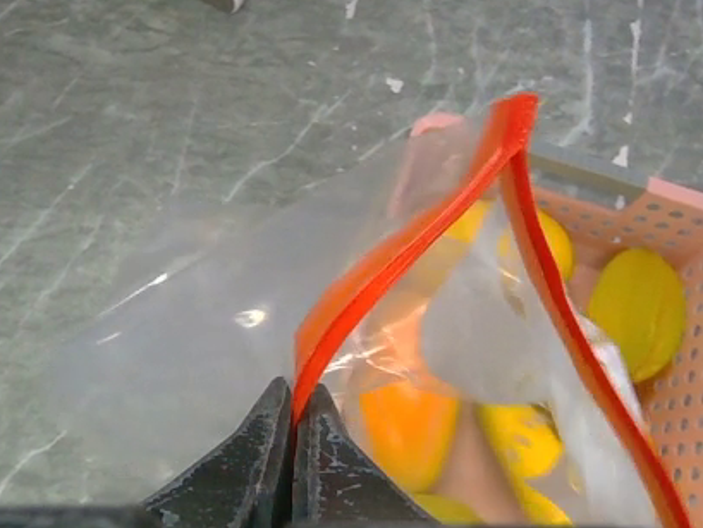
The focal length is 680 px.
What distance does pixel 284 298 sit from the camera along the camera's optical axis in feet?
1.453

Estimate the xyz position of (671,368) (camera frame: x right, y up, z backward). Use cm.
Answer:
(20.1, -6.6, -42.3)

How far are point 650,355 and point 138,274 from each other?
1.067ft

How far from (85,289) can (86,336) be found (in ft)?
0.102

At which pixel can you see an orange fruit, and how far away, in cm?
(409,423), 36.8 cm

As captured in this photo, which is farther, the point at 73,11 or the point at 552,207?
the point at 73,11

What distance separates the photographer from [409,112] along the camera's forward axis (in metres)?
0.502

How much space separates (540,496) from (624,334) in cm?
11.4

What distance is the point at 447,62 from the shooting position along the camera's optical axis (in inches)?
20.51

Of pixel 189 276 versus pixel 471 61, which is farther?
pixel 471 61

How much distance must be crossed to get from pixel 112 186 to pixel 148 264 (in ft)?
0.201

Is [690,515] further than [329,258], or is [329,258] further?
[329,258]

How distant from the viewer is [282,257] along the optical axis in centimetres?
45.2

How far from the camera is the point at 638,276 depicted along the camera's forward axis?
0.429 metres

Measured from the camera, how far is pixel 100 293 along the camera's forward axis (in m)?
0.429

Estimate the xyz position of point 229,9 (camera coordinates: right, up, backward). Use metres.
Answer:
(-0.090, 0.186, -0.505)

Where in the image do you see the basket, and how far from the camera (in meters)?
(693, 234), 0.430 meters

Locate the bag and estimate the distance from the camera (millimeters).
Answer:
(196, 313), 432 millimeters

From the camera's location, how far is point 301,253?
0.454 meters

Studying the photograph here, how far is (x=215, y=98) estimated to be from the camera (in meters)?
0.486
